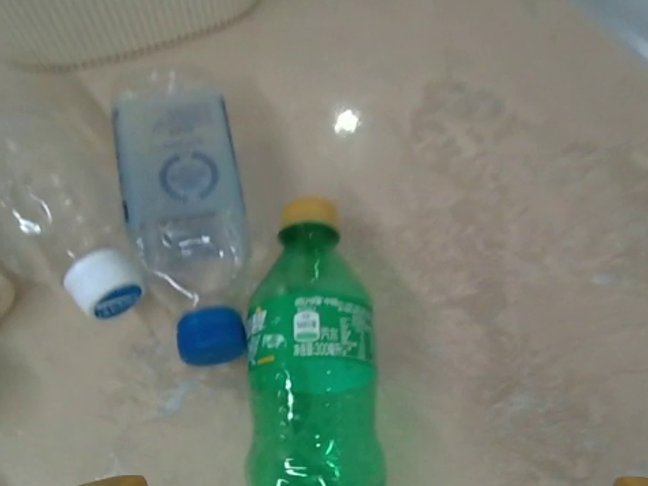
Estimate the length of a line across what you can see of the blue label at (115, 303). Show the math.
Physical size ~ 2.4 cm
Edge pixels: (94, 315), (140, 289)
Apparent size = sqrt((140 - 94)**2 + (315 - 289)**2) = 53 px
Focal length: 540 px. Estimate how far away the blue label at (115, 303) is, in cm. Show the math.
Depth = focal length * physical size / apparent size = 540 * 2.4 / 53 = 24.5 cm
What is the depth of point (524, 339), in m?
0.308
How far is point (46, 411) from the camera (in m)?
0.266
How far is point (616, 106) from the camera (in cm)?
38.3
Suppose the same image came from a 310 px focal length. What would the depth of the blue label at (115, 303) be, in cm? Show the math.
Depth = focal length * physical size / apparent size = 310 * 2.4 / 53 = 14.0 cm
